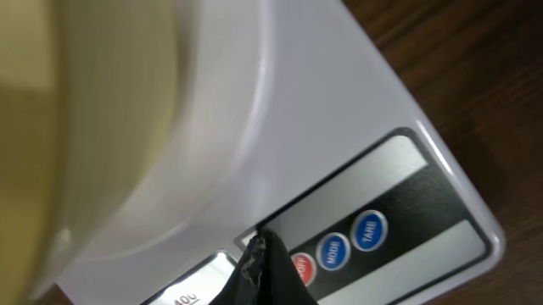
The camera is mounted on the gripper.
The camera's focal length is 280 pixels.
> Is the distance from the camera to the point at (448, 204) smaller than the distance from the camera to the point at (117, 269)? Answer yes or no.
Yes.
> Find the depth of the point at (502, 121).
96 millimetres.
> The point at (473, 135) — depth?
98 millimetres.
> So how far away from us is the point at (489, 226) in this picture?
89 millimetres.
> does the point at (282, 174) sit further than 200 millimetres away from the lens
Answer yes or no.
No.
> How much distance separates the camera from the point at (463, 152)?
100 millimetres.
